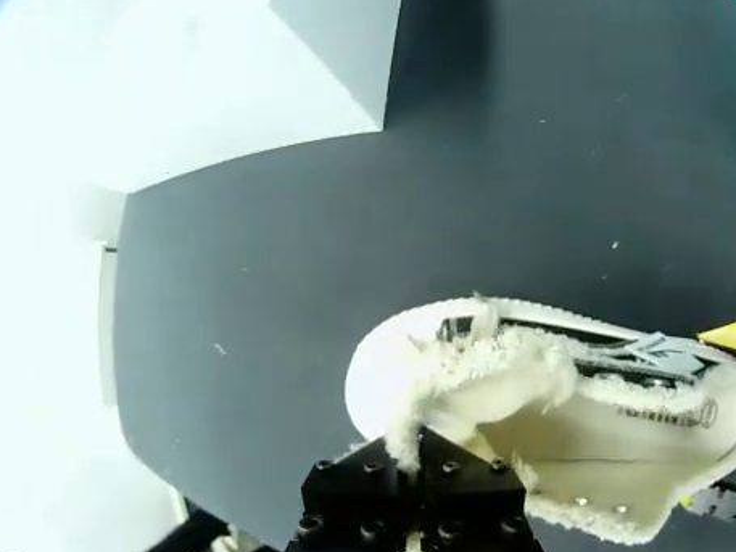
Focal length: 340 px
Please tell me the depth of point (643, 187) as seen from the camera.
a: 25.7 cm
b: 10.4 cm
c: 16.3 cm
=> c
Point (673, 266) — depth?
a: 23.9 cm
b: 9.6 cm
c: 15.2 cm
=> c
distance point (148, 453) and point (673, 266)
a: 89.3 cm
b: 61.9 cm
=> b
dist point (616, 63) to point (672, 243)?
a: 29.8 cm
b: 14.6 cm
=> b
distance from point (643, 187) to point (202, 330)?
a: 39.0 cm
b: 66.0 cm
=> a
Point (202, 330) farther than point (675, 395) by?
a: 18.9 cm
b: 35.8 cm
=> a
I'd like the distance from the camera to point (148, 453).
a: 37.0 cm
b: 78.0 cm
=> a
